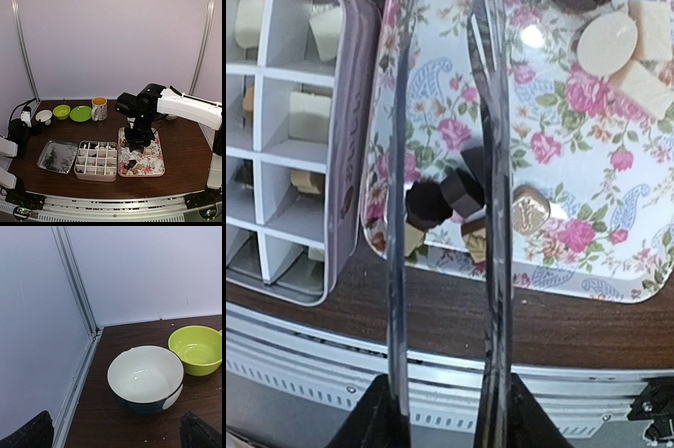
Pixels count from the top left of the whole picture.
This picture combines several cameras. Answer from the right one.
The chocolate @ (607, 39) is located 17.0cm from the end effector's fingertips.
